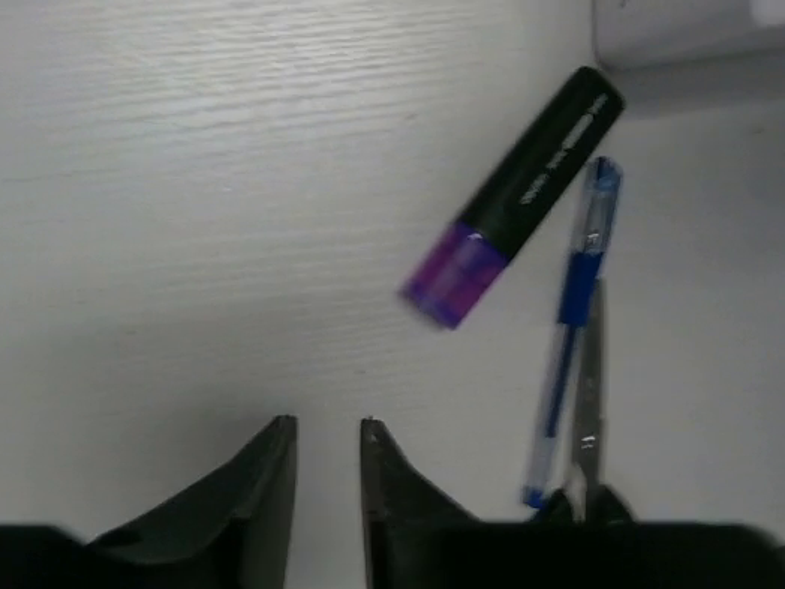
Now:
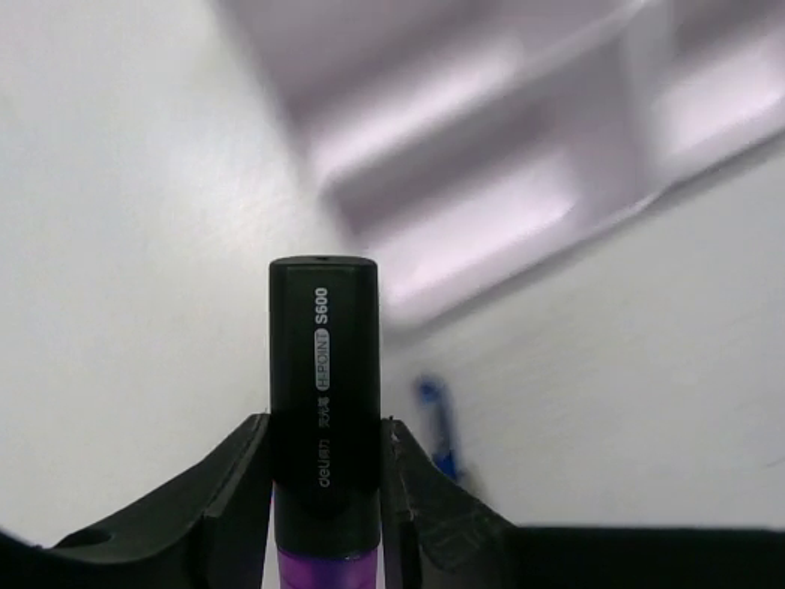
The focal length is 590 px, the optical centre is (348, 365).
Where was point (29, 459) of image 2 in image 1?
[98, 88]
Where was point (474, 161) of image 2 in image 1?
out of view
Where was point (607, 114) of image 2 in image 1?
out of view
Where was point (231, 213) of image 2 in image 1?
out of view
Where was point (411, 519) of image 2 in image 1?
on the gripper
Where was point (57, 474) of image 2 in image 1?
[133, 124]
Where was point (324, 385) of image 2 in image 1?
moved
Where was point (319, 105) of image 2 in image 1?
out of view
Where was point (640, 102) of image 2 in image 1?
out of view
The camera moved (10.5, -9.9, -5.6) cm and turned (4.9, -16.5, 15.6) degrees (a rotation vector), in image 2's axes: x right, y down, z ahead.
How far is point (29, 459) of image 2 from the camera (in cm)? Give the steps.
In image 1: (98, 88)
Lens distortion: small
Corrected for the turn = (98, 88) rotated by (-4.9, 16.5, -15.6) degrees = (234, 214)
Disparity in y = 214 - 459 = -245 px
Pixels from centre = 214 - 365 = -151 px
Depth = (focal length × move down - pixels from centre × move ahead) / disparity = (590 × (-9.9) - (-151) × (-5.6)) / (-245) = (-5841 - 845.6) / (-245) = -6686.6 / (-245) = 27.3 cm
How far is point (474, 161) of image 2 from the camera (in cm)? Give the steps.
In image 1: out of view, so can't triangulate
Estimated depth ≈ 23.9 cm
